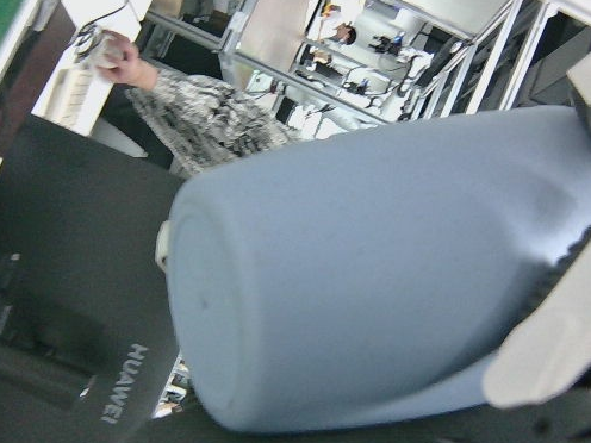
depth from camera for the surface at (68, 222)
1: 72.5 centimetres
2: 230.2 centimetres
3: 410.2 centimetres
4: 129.2 centimetres
1
depth from camera for the surface at (385, 329)
1: 28.5 centimetres
2: 13.5 centimetres
2
depth from camera for the cup seen at (378, 276)
1: 2.8 centimetres
2: 8.1 centimetres
3: 13.7 centimetres
4: 4.8 centimetres
3
depth from camera for the surface at (124, 401)
1: 42.7 centimetres
2: 26.0 centimetres
3: 115.7 centimetres
4: 70.3 centimetres
4
depth from camera for the surface at (458, 338)
1: 5.1 centimetres
2: 8.0 centimetres
3: 12.6 centimetres
3
depth from camera for the surface at (106, 92)
1: 124.1 centimetres
2: 275.2 centimetres
3: 409.8 centimetres
4: 184.8 centimetres
1
